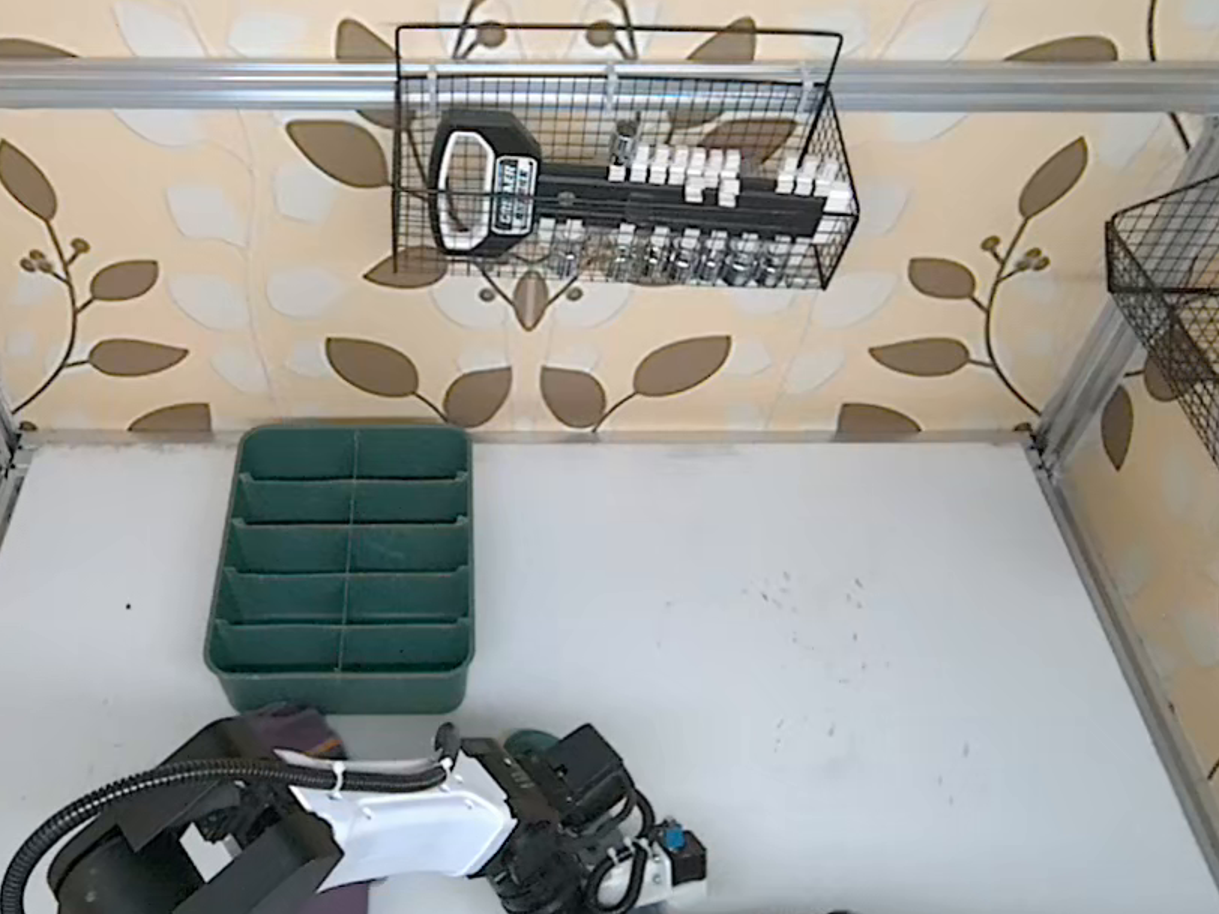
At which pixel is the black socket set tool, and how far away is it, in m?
(493, 192), 0.852 m
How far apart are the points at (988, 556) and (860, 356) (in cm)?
24.6
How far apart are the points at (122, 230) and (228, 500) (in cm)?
27.8
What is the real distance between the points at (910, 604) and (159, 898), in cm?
83.7
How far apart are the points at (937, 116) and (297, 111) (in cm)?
55.6
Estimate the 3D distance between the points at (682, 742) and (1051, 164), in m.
0.626
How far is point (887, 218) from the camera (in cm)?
105.1
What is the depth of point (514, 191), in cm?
84.7
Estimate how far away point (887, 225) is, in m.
1.055
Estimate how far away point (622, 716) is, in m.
1.064
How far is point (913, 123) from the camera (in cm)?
97.7
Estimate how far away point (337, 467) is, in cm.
112.9
